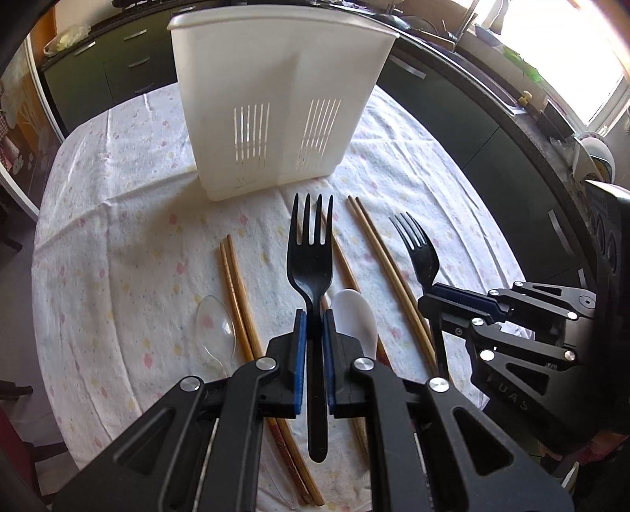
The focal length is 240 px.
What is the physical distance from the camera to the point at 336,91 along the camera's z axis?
0.138 meters

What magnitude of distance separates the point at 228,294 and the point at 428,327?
0.171 metres

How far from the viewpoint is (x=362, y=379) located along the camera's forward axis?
7.3 centimetres

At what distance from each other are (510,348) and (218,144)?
216mm

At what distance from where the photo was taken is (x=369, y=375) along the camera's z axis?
72 mm

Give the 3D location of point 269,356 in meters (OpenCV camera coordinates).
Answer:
(-0.017, 0.038, 0.088)

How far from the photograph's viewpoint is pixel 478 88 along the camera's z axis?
14.50 inches

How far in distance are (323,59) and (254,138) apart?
0.243ft

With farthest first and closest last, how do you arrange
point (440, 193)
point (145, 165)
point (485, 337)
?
point (440, 193)
point (145, 165)
point (485, 337)

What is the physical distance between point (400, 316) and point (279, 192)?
0.513 ft

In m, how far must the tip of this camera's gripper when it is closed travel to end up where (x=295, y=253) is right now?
0.038

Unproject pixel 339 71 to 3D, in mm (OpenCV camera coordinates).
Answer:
(17, -120, 123)

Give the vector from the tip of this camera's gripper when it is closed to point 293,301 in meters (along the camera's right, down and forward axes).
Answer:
(-0.015, -0.002, 0.053)

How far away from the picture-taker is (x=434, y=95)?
1.590ft

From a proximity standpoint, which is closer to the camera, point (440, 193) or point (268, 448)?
point (268, 448)

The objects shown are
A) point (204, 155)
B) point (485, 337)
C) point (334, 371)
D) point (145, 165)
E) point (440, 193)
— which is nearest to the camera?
point (334, 371)

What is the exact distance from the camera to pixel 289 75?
0.115 m

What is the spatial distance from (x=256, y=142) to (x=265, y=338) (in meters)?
0.143

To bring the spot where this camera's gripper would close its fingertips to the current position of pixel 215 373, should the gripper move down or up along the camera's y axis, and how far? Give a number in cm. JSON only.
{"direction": "down", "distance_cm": 4.8}

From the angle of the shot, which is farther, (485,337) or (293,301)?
(293,301)

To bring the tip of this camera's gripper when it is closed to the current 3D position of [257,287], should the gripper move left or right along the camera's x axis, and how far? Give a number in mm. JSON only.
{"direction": "left", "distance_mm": 42}

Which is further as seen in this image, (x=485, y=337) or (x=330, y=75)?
(x=330, y=75)

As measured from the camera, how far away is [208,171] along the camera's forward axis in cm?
16.5

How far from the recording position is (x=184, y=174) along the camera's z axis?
209mm

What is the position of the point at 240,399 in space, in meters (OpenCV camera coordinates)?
(-0.022, 0.042, 0.061)

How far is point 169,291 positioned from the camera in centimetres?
16.6

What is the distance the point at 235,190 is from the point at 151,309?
0.124m
